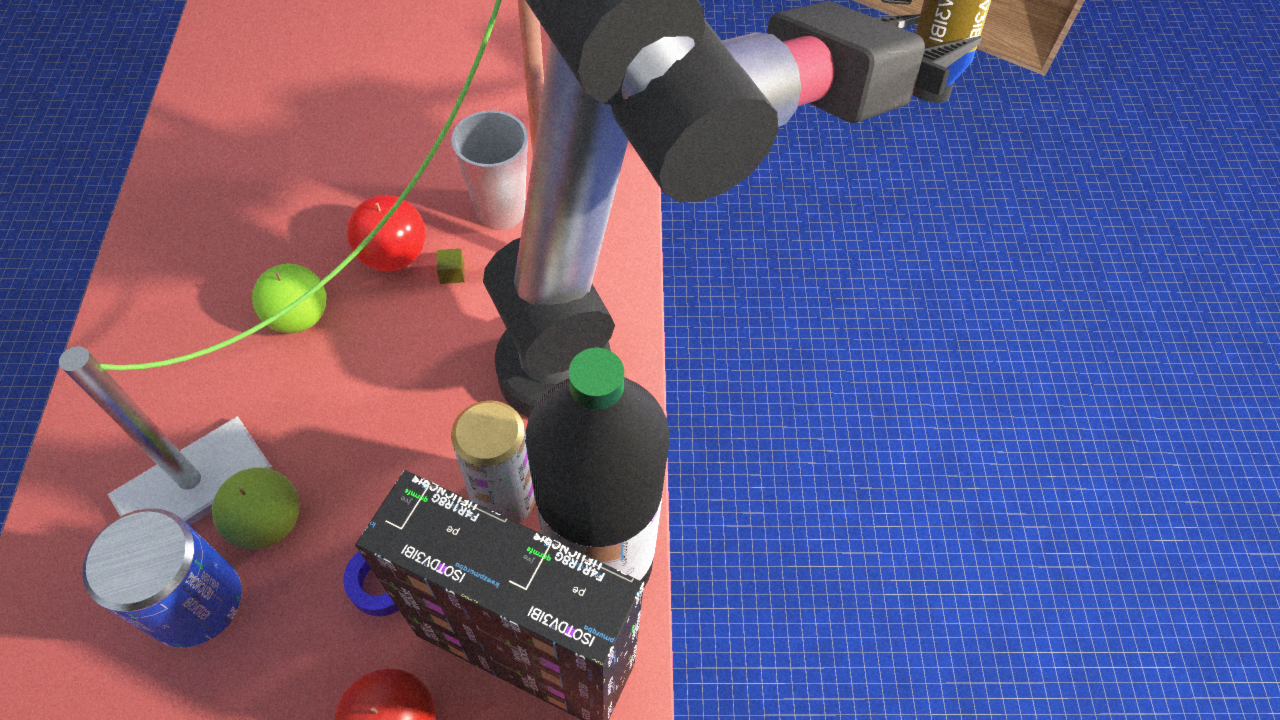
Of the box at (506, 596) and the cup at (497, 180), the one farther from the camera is the cup.
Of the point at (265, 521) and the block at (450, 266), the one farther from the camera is the block at (450, 266).
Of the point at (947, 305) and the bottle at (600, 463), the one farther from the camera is the point at (947, 305).
